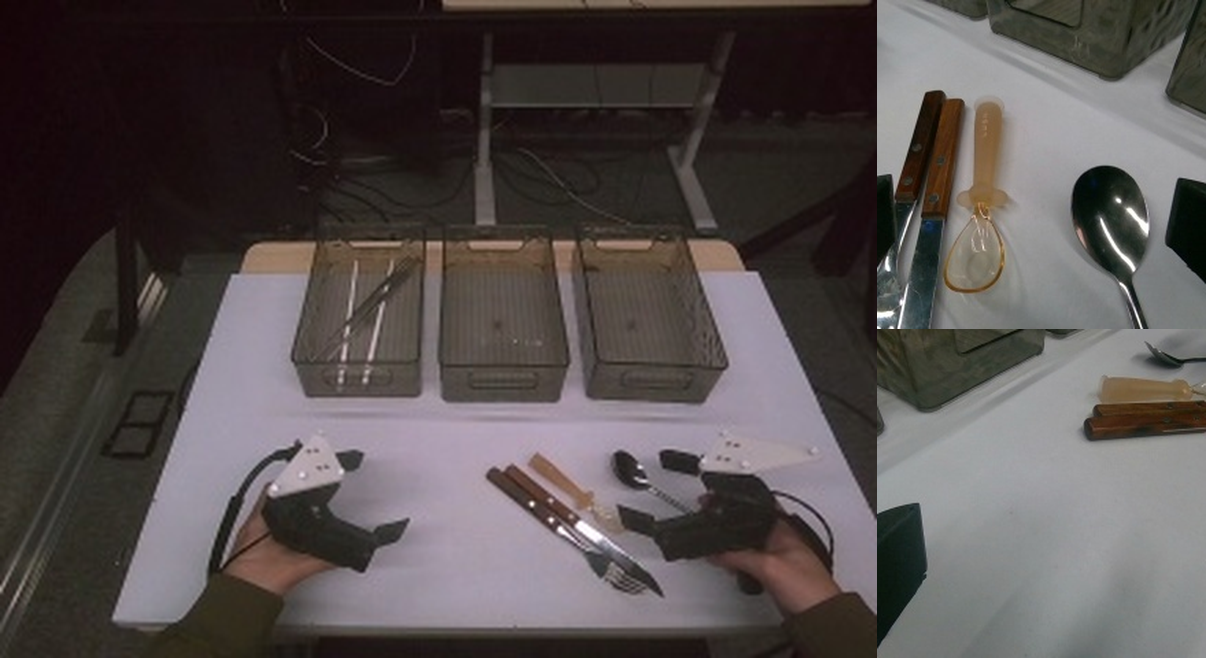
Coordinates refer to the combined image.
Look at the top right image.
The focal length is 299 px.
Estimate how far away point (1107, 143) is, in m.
0.180
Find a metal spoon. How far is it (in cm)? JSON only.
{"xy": [1110, 218], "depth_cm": 13.4}
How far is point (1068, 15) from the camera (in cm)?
21.5
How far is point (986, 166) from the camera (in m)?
0.168
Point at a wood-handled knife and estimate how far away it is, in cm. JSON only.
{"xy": [933, 226], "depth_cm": 15.3}
